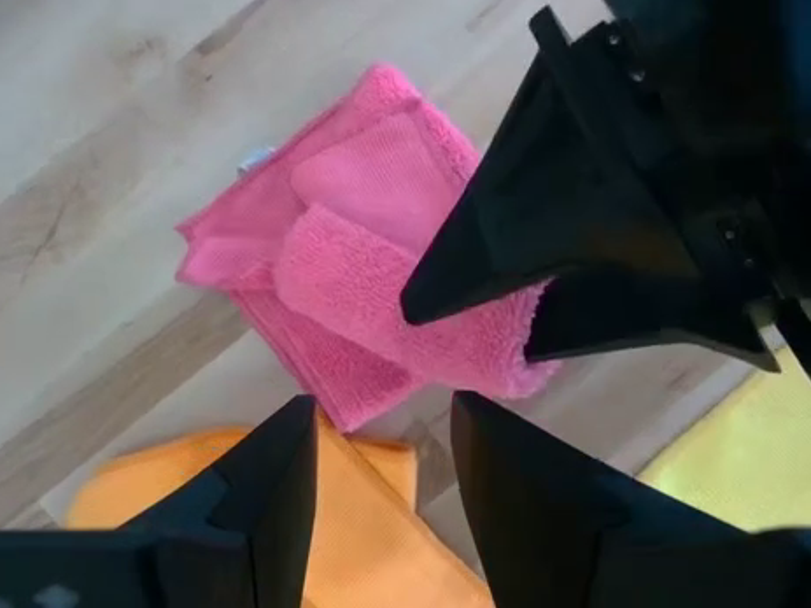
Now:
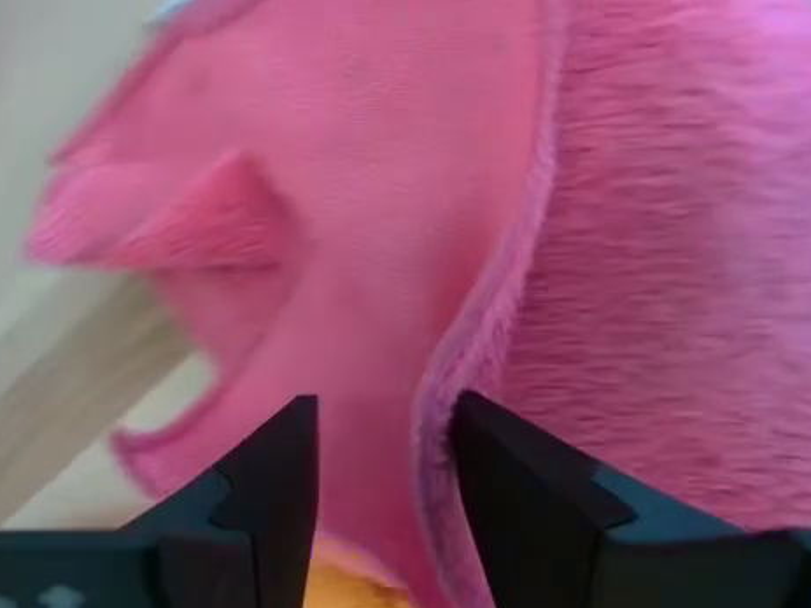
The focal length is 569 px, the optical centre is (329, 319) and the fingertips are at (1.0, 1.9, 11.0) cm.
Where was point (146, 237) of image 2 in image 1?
[248, 272]
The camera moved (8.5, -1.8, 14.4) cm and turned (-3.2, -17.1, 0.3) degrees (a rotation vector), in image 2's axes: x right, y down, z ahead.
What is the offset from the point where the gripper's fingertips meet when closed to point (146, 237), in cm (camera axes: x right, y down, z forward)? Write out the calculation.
Match in image 1: (248, 272)
Lens distortion: small
With the camera's turn undone = (248, 272) rotated by (3.2, 17.1, -0.3) degrees = (419, 239)
Disparity in x = 419 − 146 = 273 px
Pixels from centre = 419 − 329 = 90 px
Depth = (focal length × move right − pixels from centre × move ahead) ÷ disparity = (569 × 8.5 − 90 × 14.4) ÷ 273 = (4836.5 − 1296) ÷ 273 = 3540.5 ÷ 273 = 13.0 cm
Right of the camera = (x − centre x) × depth ÷ focal length = (146 − 329) × 13.0 ÷ 569 = -4.2 cm
Down from the camera = (y − centre y) × depth ÷ focal length = (237 − 319) × 13.0 ÷ 569 = -1.9 cm
From the fingertips = (right, down, depth) − fingertips = (-4.2, -1.9, 13.0) − (1.0, 1.9, 11.0) = (-5.2, -3.8, 2.0) cm
Between the fingers? no
